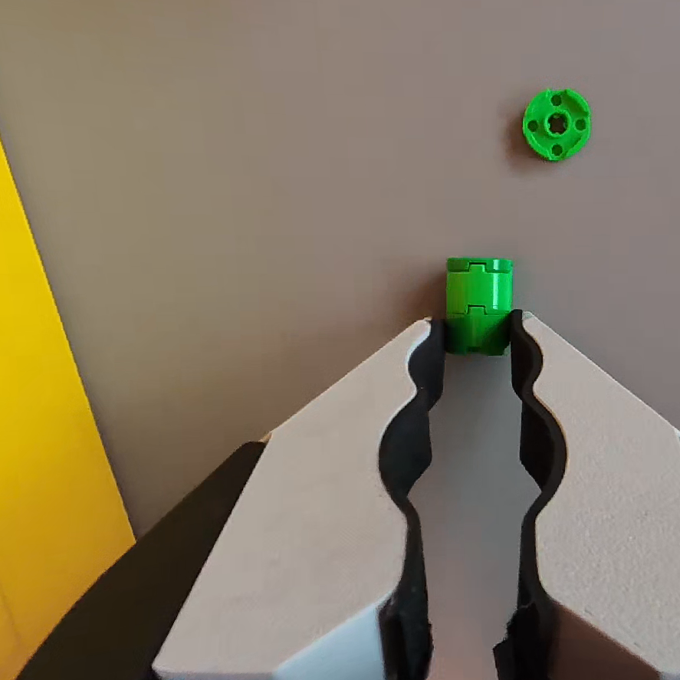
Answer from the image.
> Measure the straight-line distance from the loose green round plate at 556,124 to the grey table at 224,41.
8.1 cm
> camera to the grey table at 224,41 distance pls
16.2 cm
> What's the distance from my viewpoint to pixel 0,342?
15.0 cm
> Distance of the loose green round plate at 556,124 from the lens?
14.3 cm
> How far is pixel 0,342 from pixel 570,80?
13.9 cm
> hey which is further back, pixel 636,540 or pixel 14,113
pixel 14,113
